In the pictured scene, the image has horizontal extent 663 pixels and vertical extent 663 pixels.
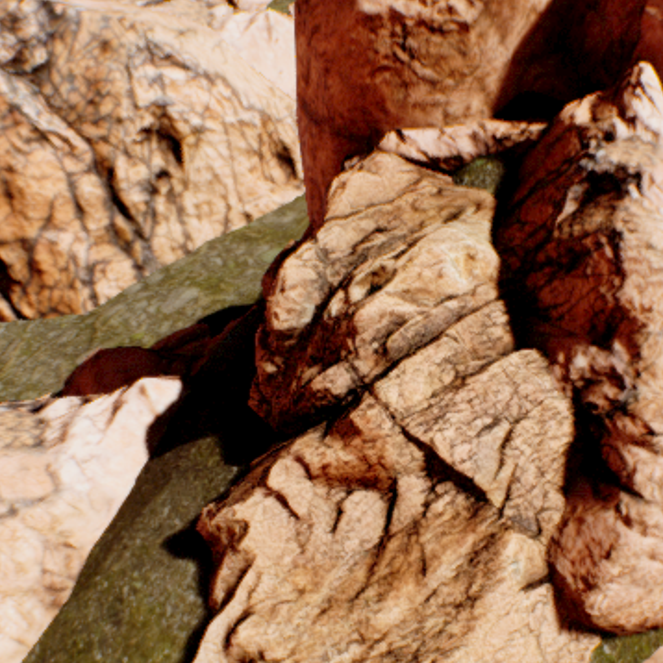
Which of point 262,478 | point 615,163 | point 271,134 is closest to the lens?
point 615,163

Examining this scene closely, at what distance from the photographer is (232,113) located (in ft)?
73.2

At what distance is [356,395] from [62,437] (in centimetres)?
497

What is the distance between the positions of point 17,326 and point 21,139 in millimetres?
5660

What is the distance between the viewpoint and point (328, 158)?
8.53m

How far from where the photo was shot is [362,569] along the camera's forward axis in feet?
19.5

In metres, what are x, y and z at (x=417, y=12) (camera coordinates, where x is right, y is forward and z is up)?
(1.02, 7.23, 3.49)

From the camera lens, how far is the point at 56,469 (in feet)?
28.0

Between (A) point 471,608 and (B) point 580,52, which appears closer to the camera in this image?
(A) point 471,608

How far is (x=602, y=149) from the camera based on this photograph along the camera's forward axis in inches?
230

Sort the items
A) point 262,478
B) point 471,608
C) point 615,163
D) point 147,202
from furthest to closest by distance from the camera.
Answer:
point 147,202
point 262,478
point 615,163
point 471,608

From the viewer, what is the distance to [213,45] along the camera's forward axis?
23.4 meters

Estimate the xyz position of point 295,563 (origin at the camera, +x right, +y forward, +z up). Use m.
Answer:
(-0.37, 6.11, -2.50)

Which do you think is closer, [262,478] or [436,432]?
[436,432]

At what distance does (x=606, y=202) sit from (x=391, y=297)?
2230 mm

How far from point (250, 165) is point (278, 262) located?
1498 cm

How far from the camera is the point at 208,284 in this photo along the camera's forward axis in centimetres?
2004

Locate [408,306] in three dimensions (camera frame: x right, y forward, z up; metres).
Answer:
(0.82, 6.16, 0.22)

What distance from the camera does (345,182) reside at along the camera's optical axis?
23.7 feet

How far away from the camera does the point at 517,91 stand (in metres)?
7.31

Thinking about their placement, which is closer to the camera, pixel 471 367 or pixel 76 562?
pixel 471 367

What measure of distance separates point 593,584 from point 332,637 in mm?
2610

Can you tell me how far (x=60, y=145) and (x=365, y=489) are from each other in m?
17.9
